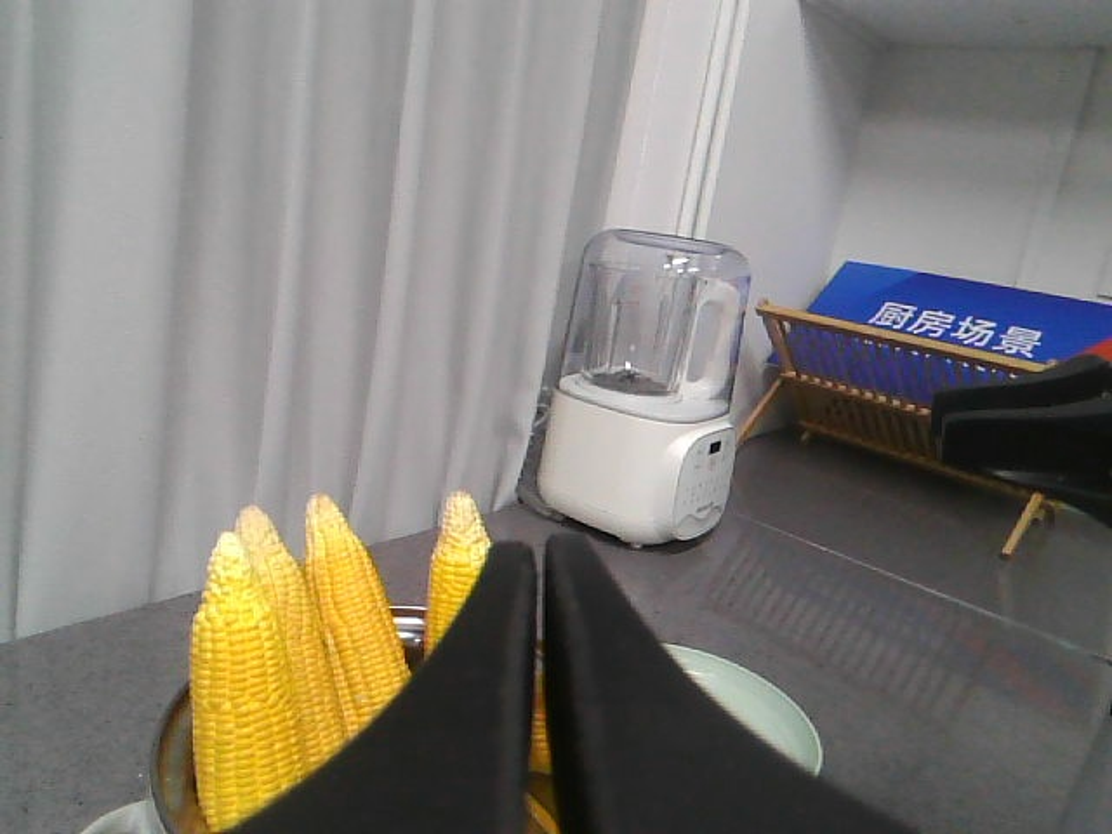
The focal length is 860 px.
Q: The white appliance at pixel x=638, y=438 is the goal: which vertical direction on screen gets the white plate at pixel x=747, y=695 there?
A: up
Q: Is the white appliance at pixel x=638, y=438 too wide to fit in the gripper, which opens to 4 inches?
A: yep
